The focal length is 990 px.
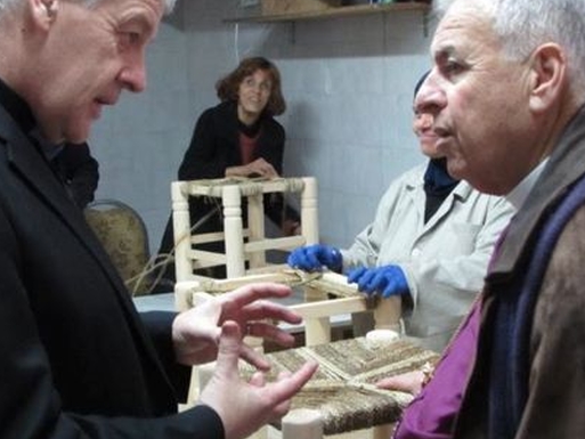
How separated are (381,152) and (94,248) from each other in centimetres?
305

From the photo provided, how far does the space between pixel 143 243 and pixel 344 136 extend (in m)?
1.03

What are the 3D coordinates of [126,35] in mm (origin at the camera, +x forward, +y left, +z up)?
(1130, 191, 211)

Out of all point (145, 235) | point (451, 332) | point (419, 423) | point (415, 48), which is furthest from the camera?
point (145, 235)

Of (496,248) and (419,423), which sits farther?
(419,423)

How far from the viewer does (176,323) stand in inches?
56.7

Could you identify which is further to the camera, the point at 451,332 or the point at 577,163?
the point at 451,332

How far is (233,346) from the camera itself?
1189 millimetres

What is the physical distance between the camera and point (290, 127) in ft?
16.0

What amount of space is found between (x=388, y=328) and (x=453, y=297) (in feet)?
0.58

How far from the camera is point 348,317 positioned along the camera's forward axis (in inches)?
119

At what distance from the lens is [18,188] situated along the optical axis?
1.05 meters

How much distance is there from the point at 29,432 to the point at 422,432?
2.39ft

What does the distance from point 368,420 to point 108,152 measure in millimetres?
4151

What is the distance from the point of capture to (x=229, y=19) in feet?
17.2

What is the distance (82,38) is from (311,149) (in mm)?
3637

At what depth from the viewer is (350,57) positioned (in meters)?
4.30

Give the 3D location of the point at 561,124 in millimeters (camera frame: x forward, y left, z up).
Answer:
(1214, -331, 116)

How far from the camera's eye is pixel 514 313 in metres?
1.11

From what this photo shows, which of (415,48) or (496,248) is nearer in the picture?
(496,248)

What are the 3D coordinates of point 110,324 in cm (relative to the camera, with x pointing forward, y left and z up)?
(112, 21, -12)

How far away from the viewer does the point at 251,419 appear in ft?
3.83

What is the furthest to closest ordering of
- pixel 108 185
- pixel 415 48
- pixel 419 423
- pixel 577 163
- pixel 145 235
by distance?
pixel 108 185 → pixel 145 235 → pixel 415 48 → pixel 419 423 → pixel 577 163
